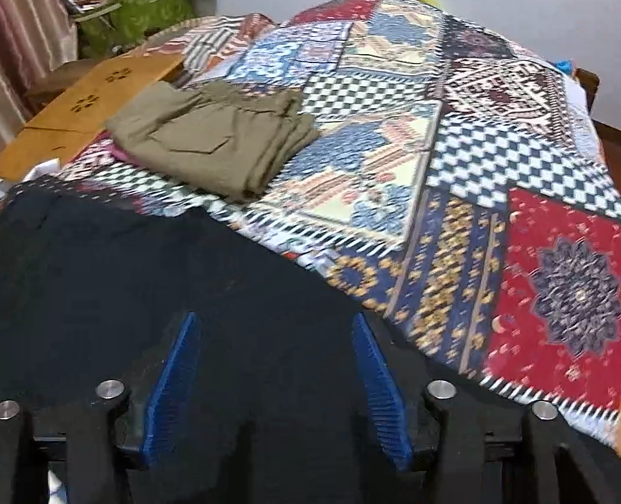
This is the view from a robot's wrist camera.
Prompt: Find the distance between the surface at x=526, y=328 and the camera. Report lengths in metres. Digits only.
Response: 0.256

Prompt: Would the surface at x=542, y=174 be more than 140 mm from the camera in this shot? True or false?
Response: true

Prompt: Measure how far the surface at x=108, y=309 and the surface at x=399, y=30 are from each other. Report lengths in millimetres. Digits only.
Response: 642

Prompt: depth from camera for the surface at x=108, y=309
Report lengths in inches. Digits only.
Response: 10.2

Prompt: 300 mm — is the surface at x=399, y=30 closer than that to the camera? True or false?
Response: false

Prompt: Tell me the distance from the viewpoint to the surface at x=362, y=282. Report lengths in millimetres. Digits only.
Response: 288

